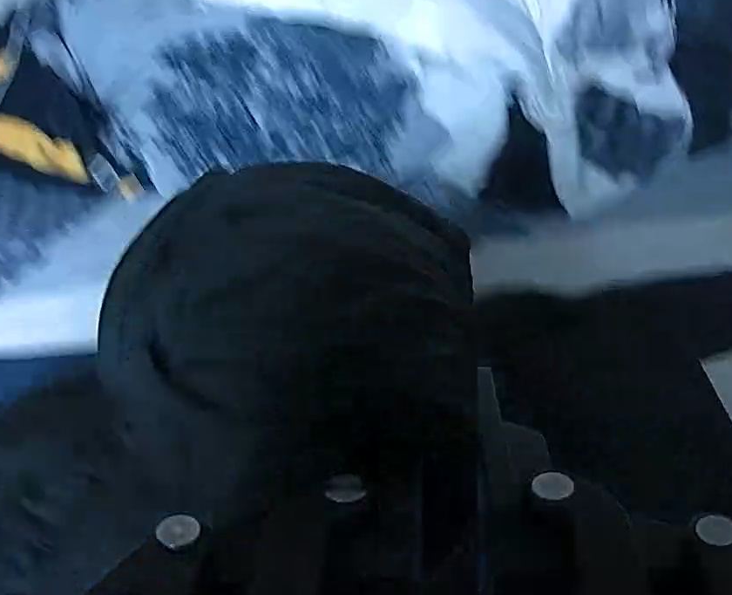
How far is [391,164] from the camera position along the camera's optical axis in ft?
1.836

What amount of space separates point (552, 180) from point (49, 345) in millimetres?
532

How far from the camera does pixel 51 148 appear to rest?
0.613 metres

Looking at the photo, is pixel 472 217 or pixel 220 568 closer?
pixel 220 568

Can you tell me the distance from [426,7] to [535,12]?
14.6 cm

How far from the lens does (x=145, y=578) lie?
0.207 ft

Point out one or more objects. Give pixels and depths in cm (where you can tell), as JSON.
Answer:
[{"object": "black garment", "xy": [287, 291]}, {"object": "crumpled blue-white duvet", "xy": [348, 48], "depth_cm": 53.5}]

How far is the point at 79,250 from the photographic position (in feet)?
1.923

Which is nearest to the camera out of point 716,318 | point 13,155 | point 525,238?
point 716,318

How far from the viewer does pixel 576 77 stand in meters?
0.503

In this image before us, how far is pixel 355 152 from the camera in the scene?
562 millimetres

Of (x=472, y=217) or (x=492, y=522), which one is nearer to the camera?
(x=492, y=522)

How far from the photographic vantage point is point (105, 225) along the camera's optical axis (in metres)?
0.623

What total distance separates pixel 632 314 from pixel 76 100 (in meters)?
0.715

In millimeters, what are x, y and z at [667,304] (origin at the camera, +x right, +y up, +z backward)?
(244, -10, -385)

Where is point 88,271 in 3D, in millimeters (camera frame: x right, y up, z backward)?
(-317, 22, -547)

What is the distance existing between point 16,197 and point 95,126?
5.83 inches

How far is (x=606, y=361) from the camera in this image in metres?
0.310
